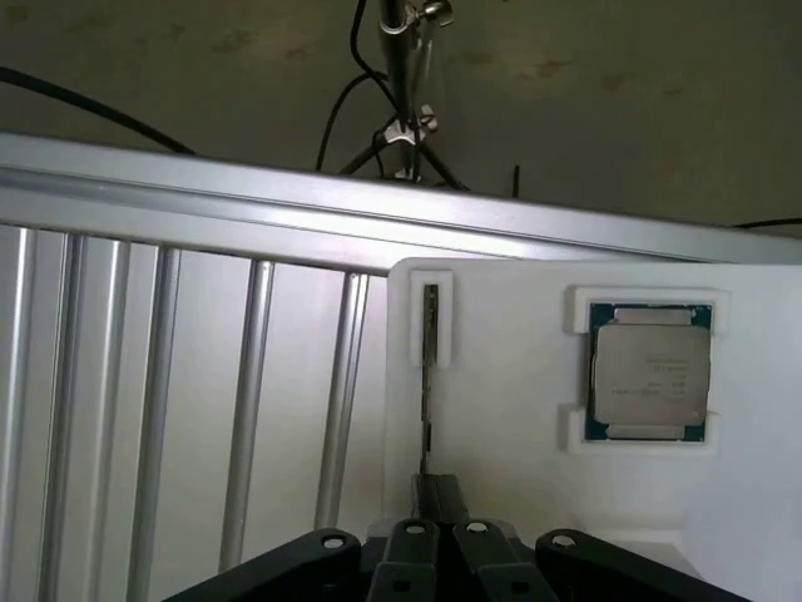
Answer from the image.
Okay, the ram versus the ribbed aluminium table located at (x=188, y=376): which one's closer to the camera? the ram
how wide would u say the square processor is around 0.044 m
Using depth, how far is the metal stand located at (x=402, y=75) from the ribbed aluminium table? around 0.363 m
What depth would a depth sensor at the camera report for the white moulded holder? around 0.197 m
